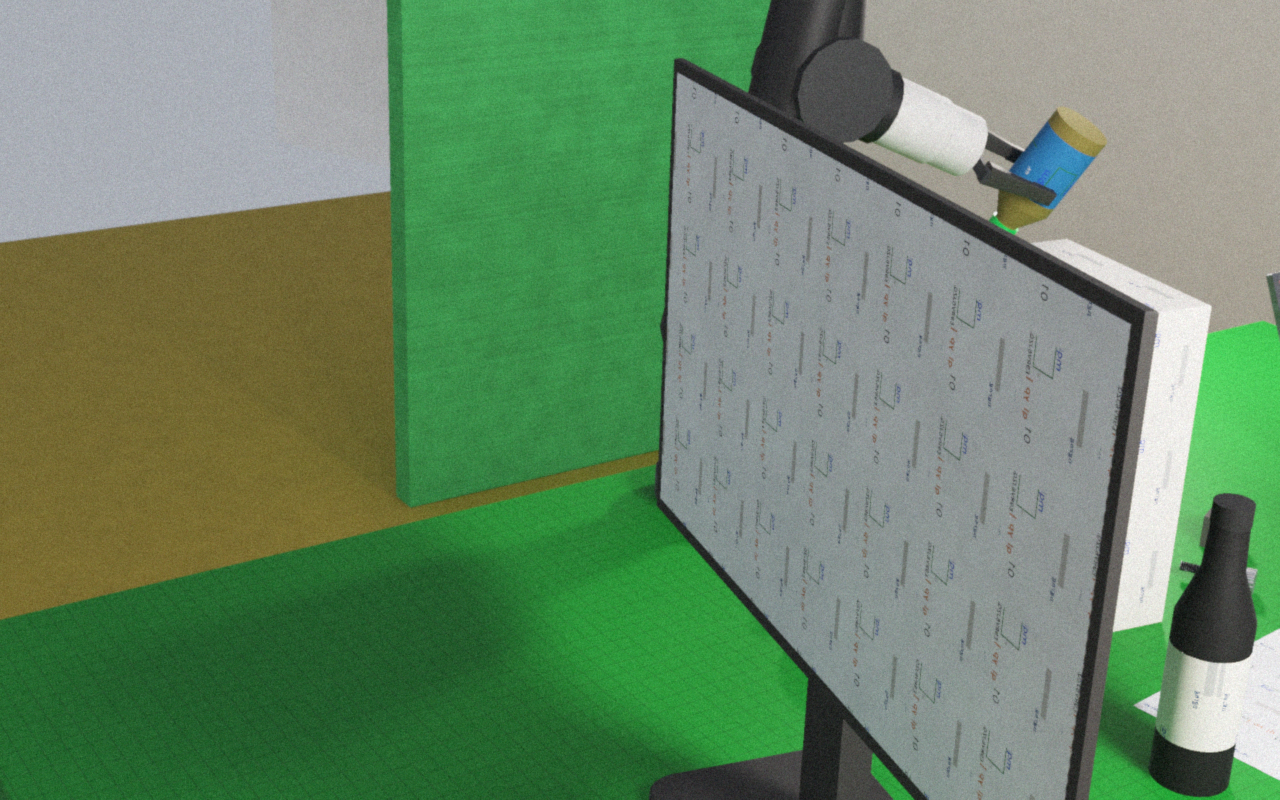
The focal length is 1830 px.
Determine whether the spot at (918, 799) or the spot at (1111, 704) is closer to the camera. Pretty sure it's the spot at (918, 799).
Determine whether the spot at (886, 169) or the bottle at (1050, 166) is closer to the camera. Pretty sure it's the spot at (886, 169).
Determine whether the spot at (668, 143) or the spot at (1072, 575) is closer to the camera. Pretty sure it's the spot at (1072, 575).
